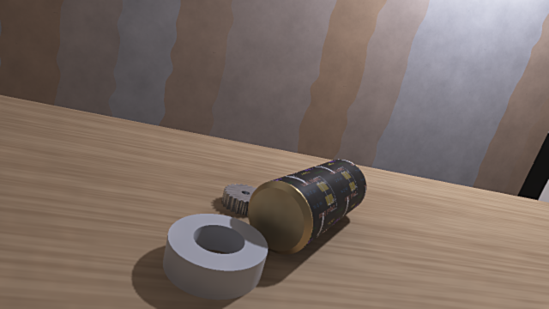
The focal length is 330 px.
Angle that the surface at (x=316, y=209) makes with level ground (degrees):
57
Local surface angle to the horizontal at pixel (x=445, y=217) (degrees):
0
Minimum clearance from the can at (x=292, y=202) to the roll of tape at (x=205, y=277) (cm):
1.0
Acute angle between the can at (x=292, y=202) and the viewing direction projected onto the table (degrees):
29
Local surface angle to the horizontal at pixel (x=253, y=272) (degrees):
90
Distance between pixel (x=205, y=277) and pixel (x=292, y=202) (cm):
7.4
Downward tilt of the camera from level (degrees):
15
